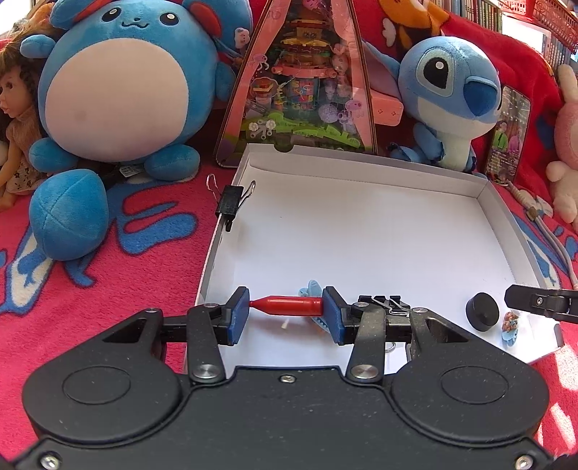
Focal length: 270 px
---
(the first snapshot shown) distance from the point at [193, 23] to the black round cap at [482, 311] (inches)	14
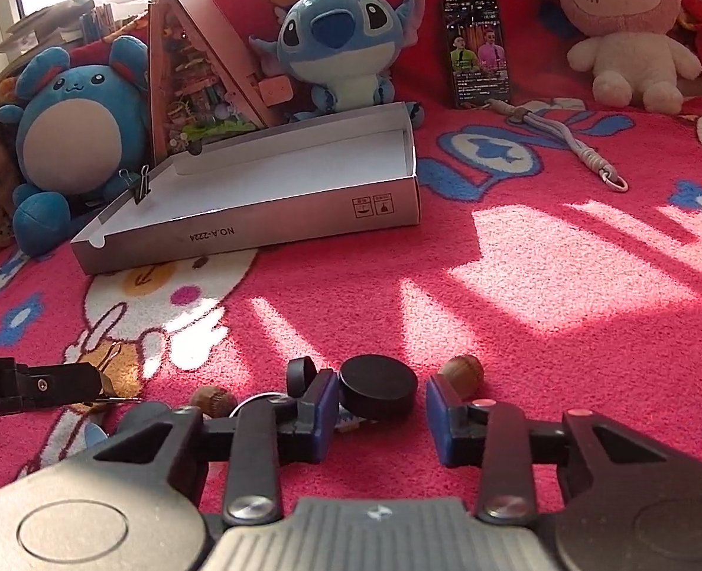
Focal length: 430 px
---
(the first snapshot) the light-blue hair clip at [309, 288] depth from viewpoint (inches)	7
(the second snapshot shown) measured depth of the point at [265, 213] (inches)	12
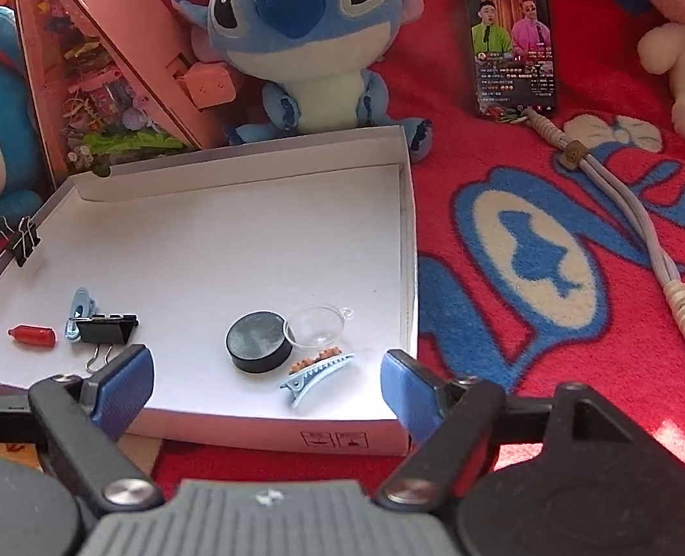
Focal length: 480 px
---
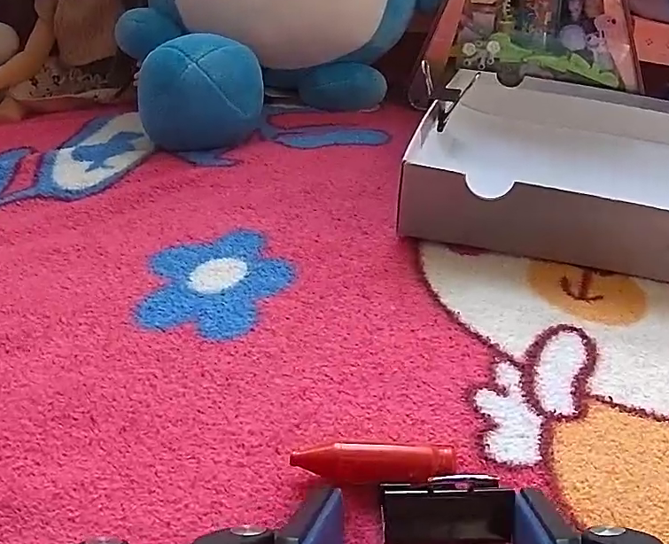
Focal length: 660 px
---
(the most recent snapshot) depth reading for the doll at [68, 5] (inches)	19
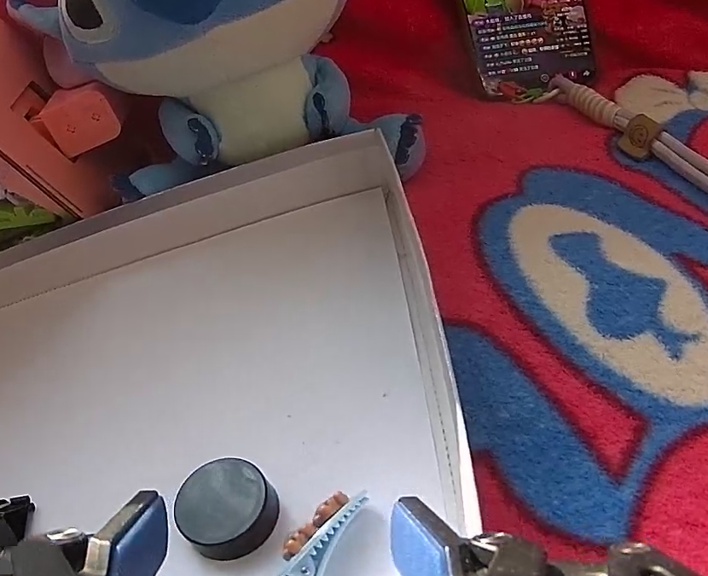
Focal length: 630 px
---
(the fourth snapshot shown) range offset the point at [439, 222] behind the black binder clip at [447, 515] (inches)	5
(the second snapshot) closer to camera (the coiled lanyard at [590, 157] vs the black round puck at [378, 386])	black round puck
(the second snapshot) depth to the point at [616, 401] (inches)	6
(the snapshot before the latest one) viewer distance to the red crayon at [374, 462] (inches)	7
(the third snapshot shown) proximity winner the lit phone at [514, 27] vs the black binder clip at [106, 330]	black binder clip
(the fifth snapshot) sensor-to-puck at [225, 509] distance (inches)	7
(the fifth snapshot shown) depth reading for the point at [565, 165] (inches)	12
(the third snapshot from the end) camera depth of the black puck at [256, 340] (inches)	9
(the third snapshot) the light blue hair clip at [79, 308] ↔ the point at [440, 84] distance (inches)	13
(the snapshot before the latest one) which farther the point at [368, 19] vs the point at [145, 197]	point at [368, 19]
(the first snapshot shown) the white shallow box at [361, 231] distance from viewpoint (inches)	9
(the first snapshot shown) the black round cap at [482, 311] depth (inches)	7
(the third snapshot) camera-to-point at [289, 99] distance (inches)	13
